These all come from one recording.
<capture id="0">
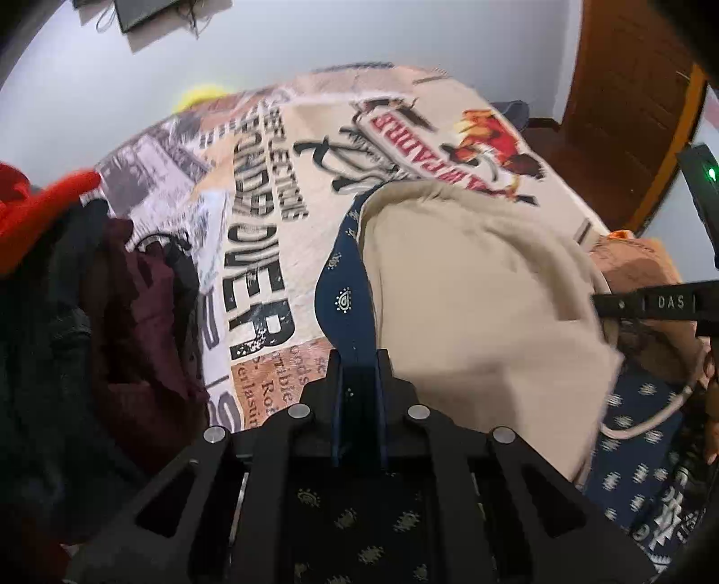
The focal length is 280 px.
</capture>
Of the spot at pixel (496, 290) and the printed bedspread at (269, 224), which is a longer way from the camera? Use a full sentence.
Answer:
Of the two, the spot at pixel (496, 290) and the printed bedspread at (269, 224), the farther is the printed bedspread at (269, 224).
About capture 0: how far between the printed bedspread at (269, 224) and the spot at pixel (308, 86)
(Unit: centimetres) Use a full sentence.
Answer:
The estimated distance from the spot at pixel (308, 86) to the printed bedspread at (269, 224) is 25.9 cm.
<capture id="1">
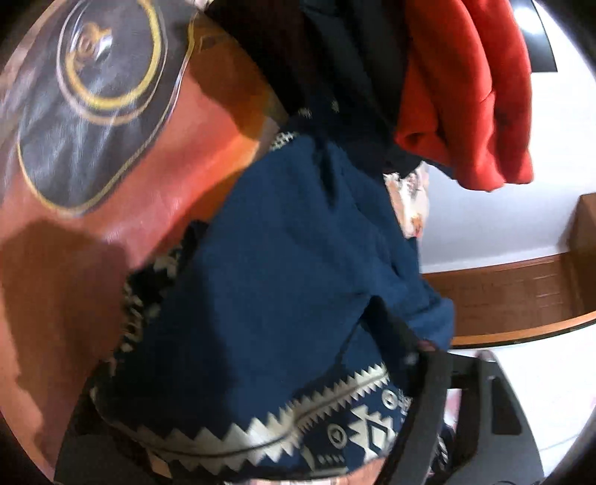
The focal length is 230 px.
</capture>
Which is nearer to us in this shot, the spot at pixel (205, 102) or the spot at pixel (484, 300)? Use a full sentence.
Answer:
Between the spot at pixel (205, 102) and the spot at pixel (484, 300), the one that comes first in depth is the spot at pixel (205, 102).
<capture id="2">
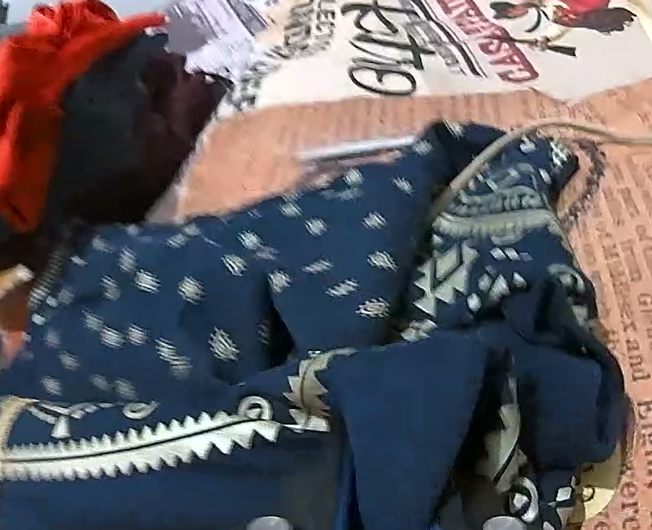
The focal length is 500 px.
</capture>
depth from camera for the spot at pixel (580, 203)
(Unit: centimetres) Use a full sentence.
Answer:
In this image, the depth of the spot at pixel (580, 203) is roughly 21.2 cm.
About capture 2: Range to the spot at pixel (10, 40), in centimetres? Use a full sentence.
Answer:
The spot at pixel (10, 40) appears at a camera distance of 27.7 cm.
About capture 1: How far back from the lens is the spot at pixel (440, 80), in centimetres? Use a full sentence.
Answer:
As far as I can tell, the spot at pixel (440, 80) is 8.6 cm from the camera.
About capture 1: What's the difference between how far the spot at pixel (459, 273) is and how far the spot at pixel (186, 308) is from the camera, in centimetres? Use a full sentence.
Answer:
Behind the spot at pixel (186, 308), at a greater camera distance, sits the spot at pixel (459, 273), by 176.0 cm.
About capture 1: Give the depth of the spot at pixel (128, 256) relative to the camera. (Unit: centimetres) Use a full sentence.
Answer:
The photo places the spot at pixel (128, 256) at a depth of 9.1 cm.
